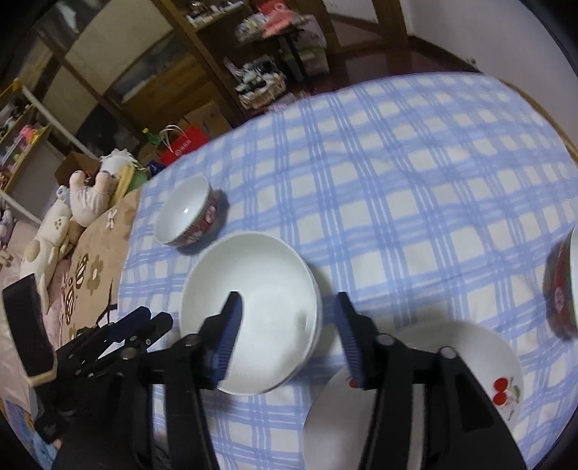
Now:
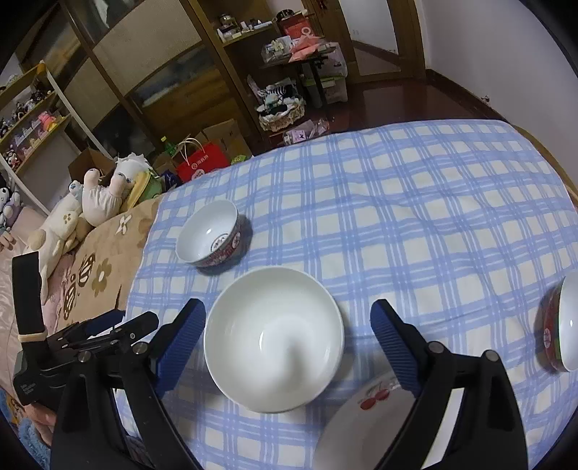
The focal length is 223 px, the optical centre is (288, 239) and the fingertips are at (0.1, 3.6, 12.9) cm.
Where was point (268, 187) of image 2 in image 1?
[241, 157]
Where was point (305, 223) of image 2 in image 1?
[279, 188]
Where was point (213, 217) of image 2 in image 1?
[188, 195]
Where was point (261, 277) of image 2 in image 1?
[229, 247]
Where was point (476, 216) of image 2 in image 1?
[466, 165]
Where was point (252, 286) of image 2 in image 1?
[224, 258]
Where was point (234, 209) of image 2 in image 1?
[206, 183]
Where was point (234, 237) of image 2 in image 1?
[207, 211]
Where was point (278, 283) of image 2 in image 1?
[248, 251]
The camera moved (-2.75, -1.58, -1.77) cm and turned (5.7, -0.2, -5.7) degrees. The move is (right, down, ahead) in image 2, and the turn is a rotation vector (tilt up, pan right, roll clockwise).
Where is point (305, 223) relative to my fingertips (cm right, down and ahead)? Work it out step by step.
Match in image 1: (279, 188)
Lens distortion: small
With the camera's turn undone = (279, 188) rotated by (-5.7, 0.2, 5.7) degrees = (284, 210)
Parallax in x = 284 - 305 = -21 px
Pixels from centre = 284 - 288 = -4 px
Depth = (focal length * move right - pixels from centre * move ahead) / parallax = (223 * (-2.75) - (-4) * (-1.77)) / (-21) = (-613.25 - 7.08) / (-21) = -620.33 / (-21) = 29.5 cm
Right of the camera = (x - centre x) * depth / focal length = (305 - 288) * 29.5 / 223 = 2.2 cm
Down from the camera = (y - centre y) * depth / focal length = (223 - 239) * 29.5 / 223 = -2.1 cm
Offset = (right, down, depth) - fingertips = (2.2, -2.1, 29.5) - (0.1, 3.6, 12.9) = (2.1, -5.7, 16.6) cm
Between the fingers? no
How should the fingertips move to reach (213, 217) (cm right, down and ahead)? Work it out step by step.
Match in image 1: (188, 195)
Lens distortion: too large to triangulate
Estimated depth ~ 34.8 cm
Right of the camera ~ -12.2 cm
Down from the camera ~ -3.6 cm
Offset = (right, down, depth) - fingertips = (-12.2, -3.6, 34.8) - (0.1, 3.6, 12.9) = (-12.3, -7.2, 21.9) cm
Between the fingers? no
